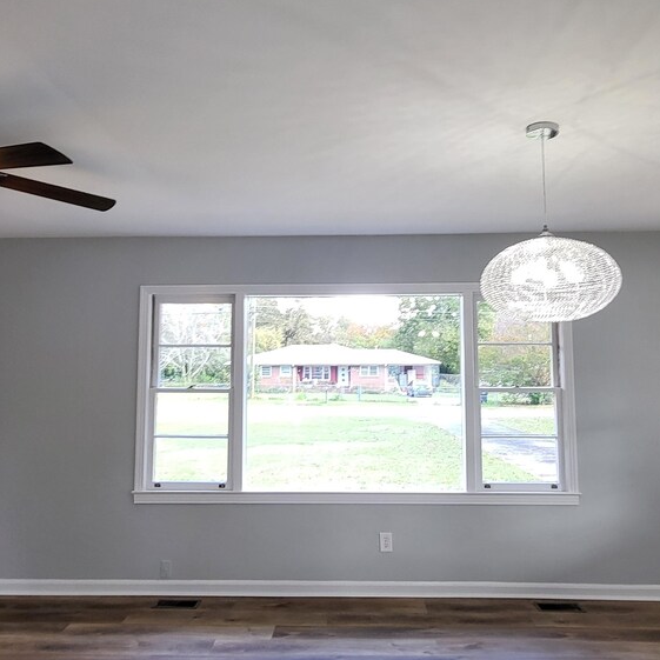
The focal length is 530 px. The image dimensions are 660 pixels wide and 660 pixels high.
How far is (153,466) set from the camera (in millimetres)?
3790

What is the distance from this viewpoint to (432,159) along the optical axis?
7.83ft

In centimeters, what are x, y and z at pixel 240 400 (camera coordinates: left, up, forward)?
(64, -50, 378)

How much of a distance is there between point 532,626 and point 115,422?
2996mm

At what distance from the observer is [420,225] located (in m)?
3.52

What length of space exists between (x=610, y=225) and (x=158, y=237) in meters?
3.16

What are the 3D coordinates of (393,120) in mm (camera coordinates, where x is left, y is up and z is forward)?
(-246, 809, 2020)

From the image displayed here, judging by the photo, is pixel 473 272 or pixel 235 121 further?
pixel 473 272

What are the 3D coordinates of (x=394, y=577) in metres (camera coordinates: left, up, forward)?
(-0.44, -1.67, 3.59)

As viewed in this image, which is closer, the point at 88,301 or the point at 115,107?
the point at 115,107

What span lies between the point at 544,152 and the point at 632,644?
2729 millimetres

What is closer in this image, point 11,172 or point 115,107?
point 115,107

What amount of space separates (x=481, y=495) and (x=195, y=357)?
2.24 m

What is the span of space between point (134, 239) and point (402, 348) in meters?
2.12

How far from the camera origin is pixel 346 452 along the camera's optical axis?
3844mm

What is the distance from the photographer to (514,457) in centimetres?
370

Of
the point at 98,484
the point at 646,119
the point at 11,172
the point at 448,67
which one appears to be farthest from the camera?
the point at 98,484

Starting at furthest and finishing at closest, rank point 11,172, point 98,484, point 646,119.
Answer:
point 98,484 → point 11,172 → point 646,119

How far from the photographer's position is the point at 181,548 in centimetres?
366

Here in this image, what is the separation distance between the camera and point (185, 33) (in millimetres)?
1514

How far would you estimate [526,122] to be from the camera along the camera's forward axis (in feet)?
6.65

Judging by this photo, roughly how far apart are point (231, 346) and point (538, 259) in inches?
94.5

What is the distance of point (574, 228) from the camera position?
143 inches
